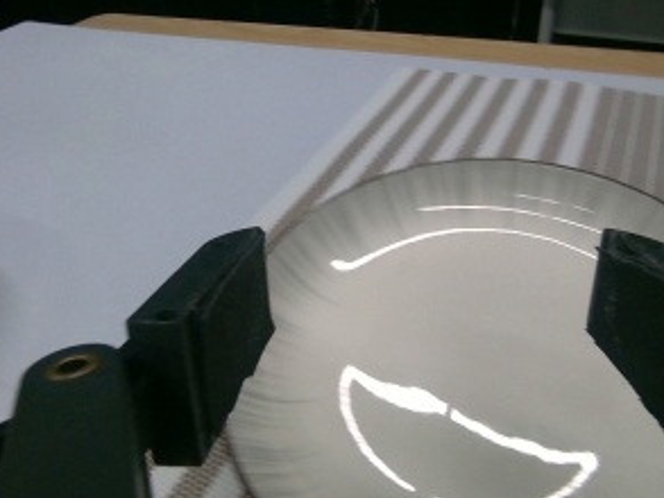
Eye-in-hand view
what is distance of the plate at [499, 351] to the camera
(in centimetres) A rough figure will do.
18 cm.

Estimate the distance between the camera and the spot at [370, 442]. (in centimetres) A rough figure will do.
17 cm.

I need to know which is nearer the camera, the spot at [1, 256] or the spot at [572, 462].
The spot at [572, 462].

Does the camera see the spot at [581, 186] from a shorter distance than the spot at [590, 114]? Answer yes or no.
Yes.

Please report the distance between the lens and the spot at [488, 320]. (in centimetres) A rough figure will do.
19 cm.

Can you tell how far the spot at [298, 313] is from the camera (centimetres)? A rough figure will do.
21 cm.

